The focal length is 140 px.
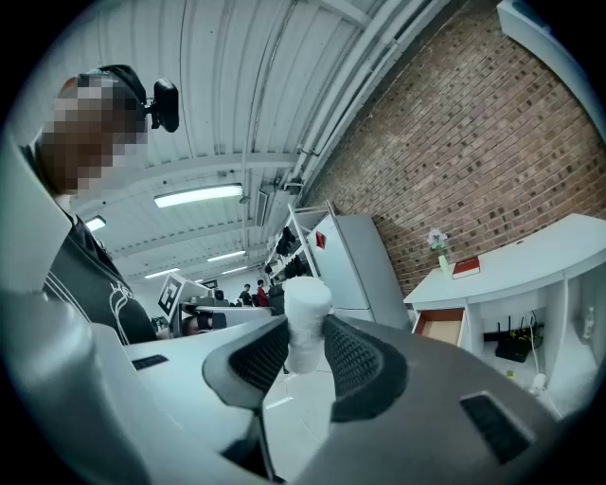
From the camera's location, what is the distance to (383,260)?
1.36m

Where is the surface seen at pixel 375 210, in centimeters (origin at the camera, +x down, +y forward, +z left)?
(-38.2, 154.0, -83.7)

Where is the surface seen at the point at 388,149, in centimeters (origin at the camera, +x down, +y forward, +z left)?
(-98.1, 119.2, -88.1)

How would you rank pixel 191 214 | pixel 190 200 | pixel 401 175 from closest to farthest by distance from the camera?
pixel 401 175
pixel 190 200
pixel 191 214

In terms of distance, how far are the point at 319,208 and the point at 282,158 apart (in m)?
1.02

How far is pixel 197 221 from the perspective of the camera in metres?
2.79

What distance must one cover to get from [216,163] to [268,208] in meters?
1.50

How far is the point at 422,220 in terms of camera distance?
1.09 metres

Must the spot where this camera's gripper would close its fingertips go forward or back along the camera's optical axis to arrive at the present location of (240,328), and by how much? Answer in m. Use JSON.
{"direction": "back", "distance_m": 0.029}

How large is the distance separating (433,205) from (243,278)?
16.601 feet

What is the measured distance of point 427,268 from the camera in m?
1.11

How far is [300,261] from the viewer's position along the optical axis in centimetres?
186.0

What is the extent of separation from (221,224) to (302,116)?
2.97 metres

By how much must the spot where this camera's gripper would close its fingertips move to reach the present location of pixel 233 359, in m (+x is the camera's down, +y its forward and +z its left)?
(0.001, -0.056, 0.026)

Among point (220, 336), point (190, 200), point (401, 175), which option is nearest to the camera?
point (220, 336)

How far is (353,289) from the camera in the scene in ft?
3.90

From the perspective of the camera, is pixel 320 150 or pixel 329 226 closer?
pixel 329 226

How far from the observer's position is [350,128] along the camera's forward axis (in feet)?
4.94

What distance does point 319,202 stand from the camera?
96.97 inches

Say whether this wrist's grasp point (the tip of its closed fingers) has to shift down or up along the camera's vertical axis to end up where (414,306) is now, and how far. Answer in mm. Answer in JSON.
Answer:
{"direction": "down", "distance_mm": 366}

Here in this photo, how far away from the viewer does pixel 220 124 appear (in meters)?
1.30

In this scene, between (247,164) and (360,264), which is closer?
(360,264)

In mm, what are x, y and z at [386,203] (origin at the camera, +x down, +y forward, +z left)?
(-437, 1390, -901)

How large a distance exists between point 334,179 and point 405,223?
121.3 centimetres

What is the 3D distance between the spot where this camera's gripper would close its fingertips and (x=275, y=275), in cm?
355.6

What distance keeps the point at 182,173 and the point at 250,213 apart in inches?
76.88

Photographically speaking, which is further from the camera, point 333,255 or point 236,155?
point 236,155
